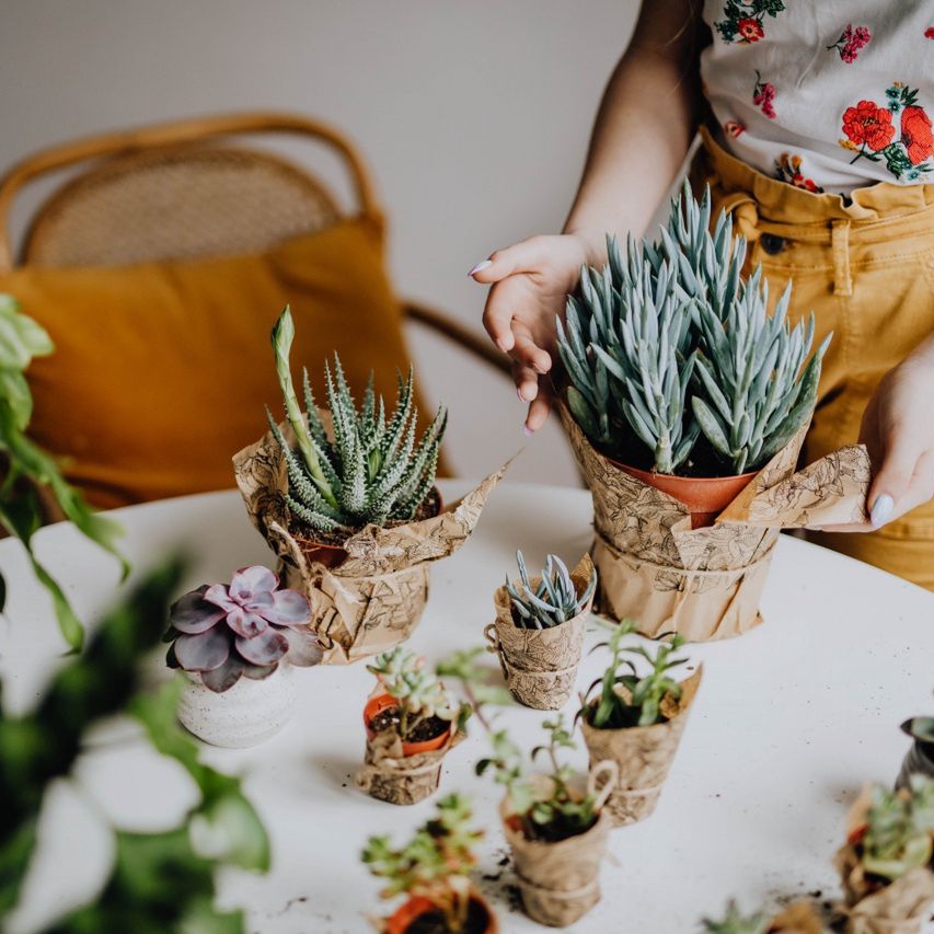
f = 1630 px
### depth of the yellow high-waisted trousers
Use metres.
1.35

### How long is the mustard cushion from one end to the other? Use metres.
0.43

### Give me the depth of the mustard cushion. Use metres.
1.89

